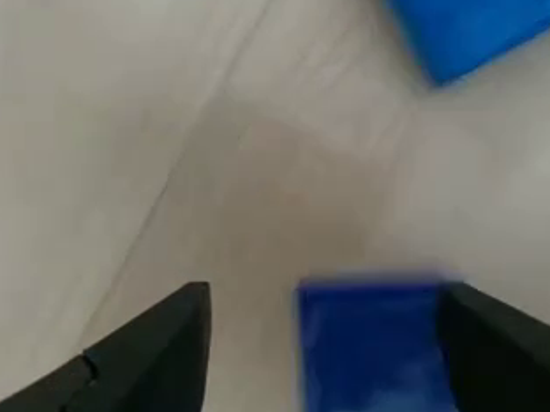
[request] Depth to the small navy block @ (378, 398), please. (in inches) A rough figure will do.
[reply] about 5 in
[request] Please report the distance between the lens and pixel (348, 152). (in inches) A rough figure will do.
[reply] about 5 in
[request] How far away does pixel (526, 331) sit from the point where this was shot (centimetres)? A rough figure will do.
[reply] about 8 cm
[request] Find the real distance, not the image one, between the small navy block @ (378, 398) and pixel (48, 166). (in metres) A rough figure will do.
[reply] about 0.09 m
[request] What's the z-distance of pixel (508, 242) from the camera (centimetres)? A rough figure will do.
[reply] about 13 cm
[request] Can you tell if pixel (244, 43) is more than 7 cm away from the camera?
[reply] yes
